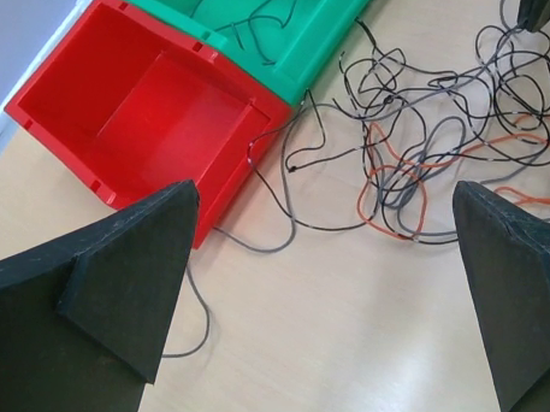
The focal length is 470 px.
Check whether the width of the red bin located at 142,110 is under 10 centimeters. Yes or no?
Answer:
No.
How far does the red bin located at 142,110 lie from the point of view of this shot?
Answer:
41.2 centimeters.
